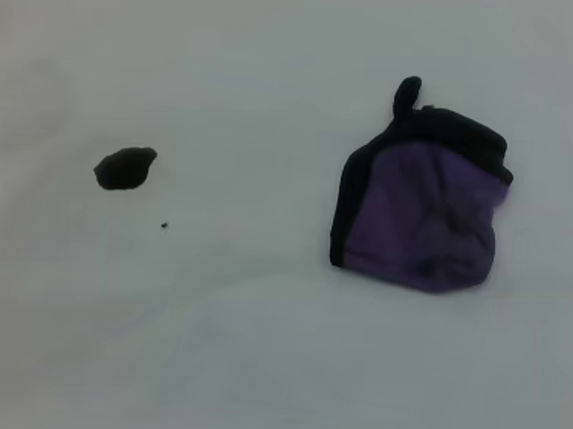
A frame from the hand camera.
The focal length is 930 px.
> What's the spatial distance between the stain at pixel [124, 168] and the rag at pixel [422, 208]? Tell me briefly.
From the stain at pixel [124, 168] to the rag at pixel [422, 208] it is 20.1cm.
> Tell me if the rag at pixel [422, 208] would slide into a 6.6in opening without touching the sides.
Yep
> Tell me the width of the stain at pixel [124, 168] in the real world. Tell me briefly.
The real width of the stain at pixel [124, 168] is roughly 3.7cm.
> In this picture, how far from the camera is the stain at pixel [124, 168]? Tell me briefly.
The stain at pixel [124, 168] lies at roughly 61.7cm from the camera.
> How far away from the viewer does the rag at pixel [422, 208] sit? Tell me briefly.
From the viewpoint of this photo, the rag at pixel [422, 208] is 56.3cm away.
